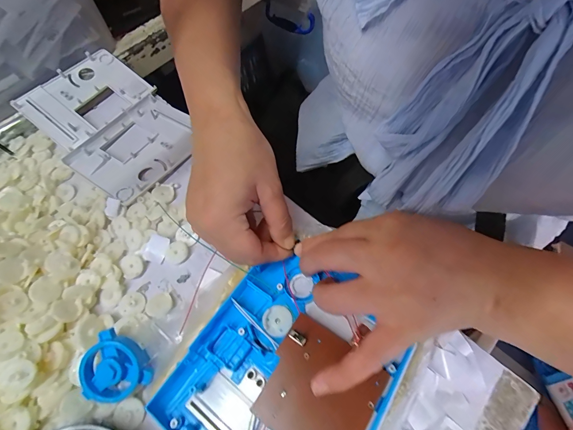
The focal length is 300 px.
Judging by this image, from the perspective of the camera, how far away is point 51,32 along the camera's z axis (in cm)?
39.3

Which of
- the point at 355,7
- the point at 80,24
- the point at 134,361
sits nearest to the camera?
the point at 355,7

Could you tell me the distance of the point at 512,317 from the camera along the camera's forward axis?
175mm

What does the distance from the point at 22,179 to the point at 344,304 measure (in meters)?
0.41

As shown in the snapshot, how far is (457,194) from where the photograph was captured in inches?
7.75

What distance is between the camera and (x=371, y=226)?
198mm

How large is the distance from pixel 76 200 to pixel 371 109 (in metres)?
0.34

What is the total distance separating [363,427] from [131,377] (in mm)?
182

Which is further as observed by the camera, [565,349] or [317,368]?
[317,368]

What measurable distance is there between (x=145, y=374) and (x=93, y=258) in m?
0.13

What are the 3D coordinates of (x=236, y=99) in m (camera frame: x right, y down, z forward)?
(-0.037, -0.087, 0.219)

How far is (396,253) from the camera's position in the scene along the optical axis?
0.18 meters

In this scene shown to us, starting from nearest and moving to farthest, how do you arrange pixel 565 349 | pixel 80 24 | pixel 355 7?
pixel 565 349
pixel 355 7
pixel 80 24

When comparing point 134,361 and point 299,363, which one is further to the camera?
point 134,361

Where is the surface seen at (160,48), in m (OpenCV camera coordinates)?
(-0.208, -0.276, 0.481)

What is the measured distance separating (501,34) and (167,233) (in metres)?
0.30

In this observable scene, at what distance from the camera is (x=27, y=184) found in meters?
0.36

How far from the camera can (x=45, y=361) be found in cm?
25.6

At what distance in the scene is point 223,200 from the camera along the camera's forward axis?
0.659 feet

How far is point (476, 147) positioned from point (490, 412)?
0.664 feet

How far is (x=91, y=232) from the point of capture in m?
0.32

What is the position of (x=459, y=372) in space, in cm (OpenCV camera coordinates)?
(13.8, 12.5, 24.0)

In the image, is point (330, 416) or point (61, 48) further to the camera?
point (61, 48)
